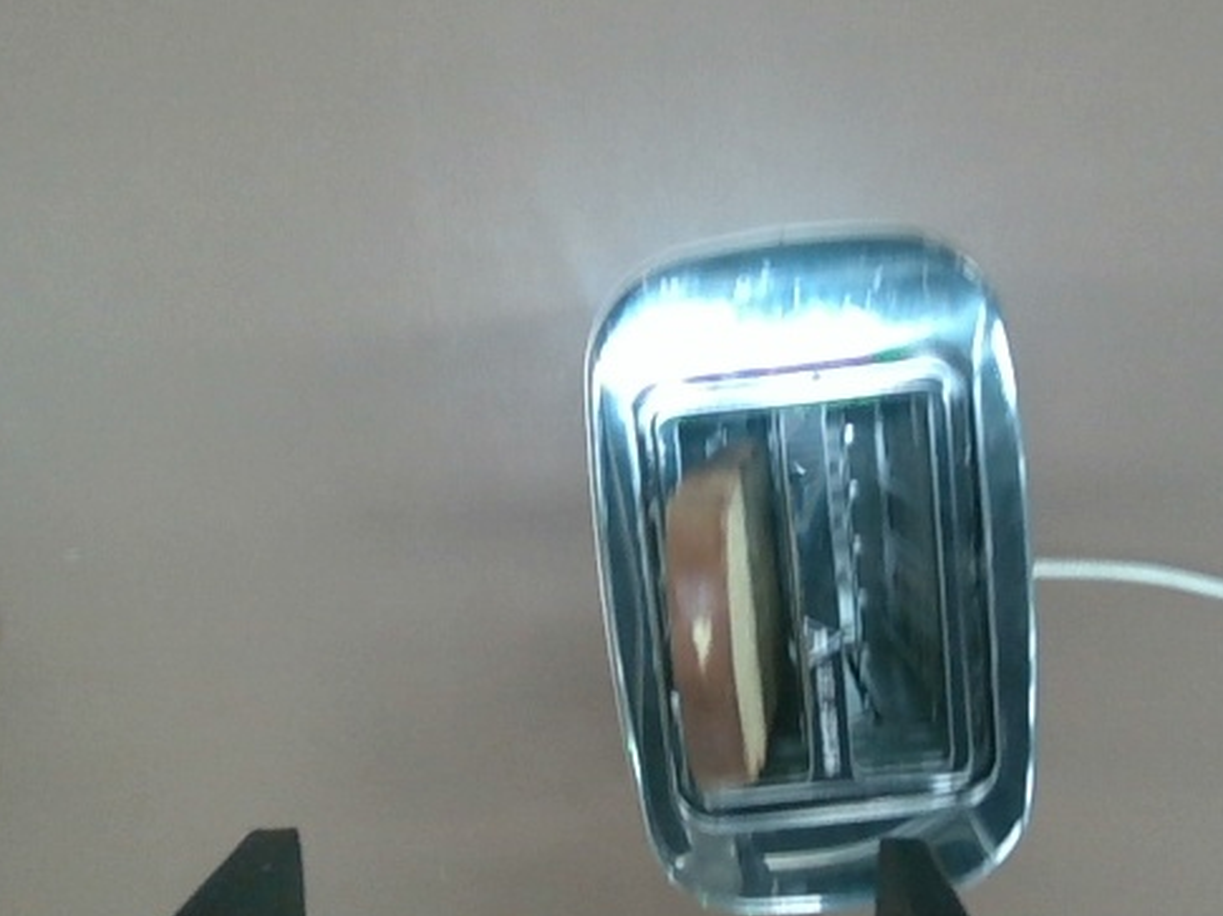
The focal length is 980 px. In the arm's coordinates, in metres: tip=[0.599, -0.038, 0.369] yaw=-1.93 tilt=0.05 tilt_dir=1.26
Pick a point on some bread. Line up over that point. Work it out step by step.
Bread: at (722, 594)
Spot straight below the gripper: (655, 605)
Error right in the picture ≈ 0.024 m
Error up in the picture ≈ 0.015 m
Picture right, in the arm's axes = (cos(yaw), sin(yaw)) = (cos(-1.93), sin(-1.93)) = (-0.352, -0.936)
Picture up, in the arm's axes = (-sin(yaw), cos(yaw)) = (0.936, -0.352)
Move = error right × picture right + error up × picture up = 0.024 × (-0.352, -0.936) + 0.015 × (0.936, -0.352) = (0.006, -0.028) m
Target = tip + move = (0.599, -0.038) + (0.006, -0.028) = (0.605, -0.066) m
Distance to move = √(0.006² + (-0.028)²) = 0.029 m
Lined up before moving (within 0.02 m)? 0.029 ≥ 0.02, so no
